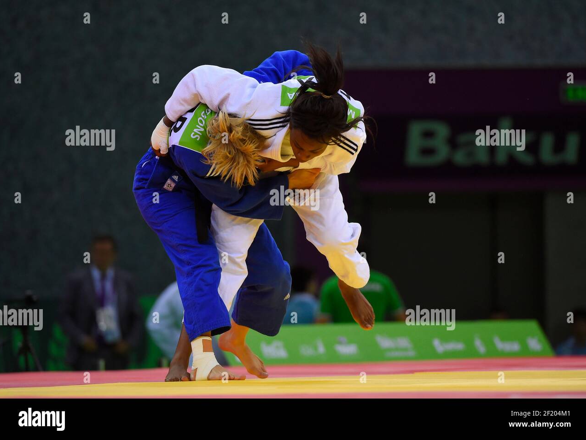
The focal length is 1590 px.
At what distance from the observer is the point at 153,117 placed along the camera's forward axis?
1867cm

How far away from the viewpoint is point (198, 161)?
5993 mm

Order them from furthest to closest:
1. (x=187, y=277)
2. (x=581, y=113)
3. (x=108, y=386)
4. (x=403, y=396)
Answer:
1. (x=581, y=113)
2. (x=187, y=277)
3. (x=108, y=386)
4. (x=403, y=396)

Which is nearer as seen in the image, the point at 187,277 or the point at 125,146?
the point at 187,277

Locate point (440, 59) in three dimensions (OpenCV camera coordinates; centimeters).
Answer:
(177, -192, 1905)

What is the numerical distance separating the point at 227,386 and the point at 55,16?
1440 cm

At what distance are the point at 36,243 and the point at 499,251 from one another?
5.71m

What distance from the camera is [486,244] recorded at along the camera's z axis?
19841mm

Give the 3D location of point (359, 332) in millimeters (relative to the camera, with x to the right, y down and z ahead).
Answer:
(533, 900, 12695)

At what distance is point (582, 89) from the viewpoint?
59.3ft

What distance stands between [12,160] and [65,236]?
1.08 metres

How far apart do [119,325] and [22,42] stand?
654 centimetres

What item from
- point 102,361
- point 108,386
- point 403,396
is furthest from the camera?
point 102,361

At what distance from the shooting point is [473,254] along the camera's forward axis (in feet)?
65.2

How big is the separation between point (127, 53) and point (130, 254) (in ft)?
7.69

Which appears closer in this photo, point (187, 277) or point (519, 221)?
point (187, 277)

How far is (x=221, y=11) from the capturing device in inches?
736

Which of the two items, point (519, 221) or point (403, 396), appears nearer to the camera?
point (403, 396)

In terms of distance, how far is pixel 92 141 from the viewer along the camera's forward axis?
18815 millimetres

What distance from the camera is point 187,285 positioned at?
19.7ft

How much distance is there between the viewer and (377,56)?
1905 cm

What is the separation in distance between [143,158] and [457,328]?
711 cm

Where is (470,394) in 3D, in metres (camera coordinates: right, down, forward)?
(0.41, 0.40, 3.64)
